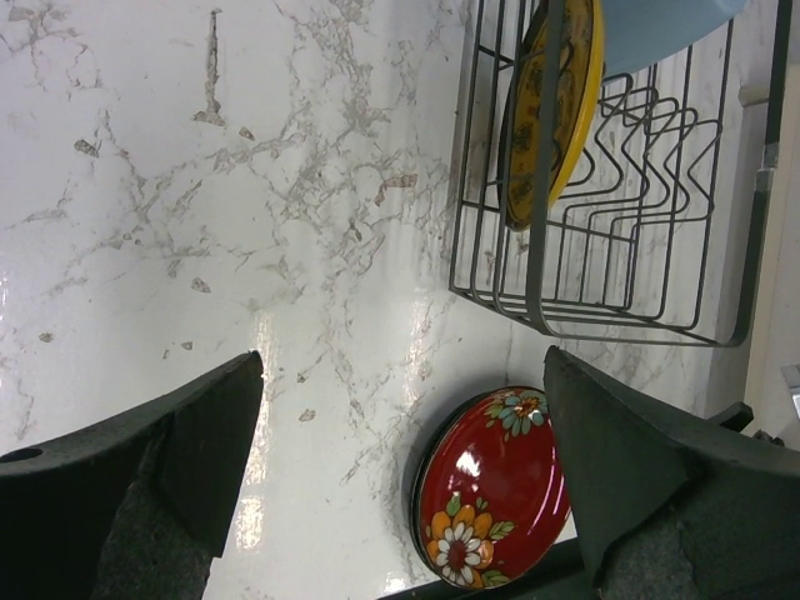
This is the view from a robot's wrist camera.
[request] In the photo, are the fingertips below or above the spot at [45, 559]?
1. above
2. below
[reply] 1.
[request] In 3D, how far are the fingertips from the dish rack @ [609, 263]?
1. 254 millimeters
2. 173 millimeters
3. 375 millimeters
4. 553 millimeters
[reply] 3.
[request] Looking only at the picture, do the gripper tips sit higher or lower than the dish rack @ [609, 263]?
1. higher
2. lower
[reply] 2.
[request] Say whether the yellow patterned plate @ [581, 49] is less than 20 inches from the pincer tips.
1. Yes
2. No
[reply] 1.
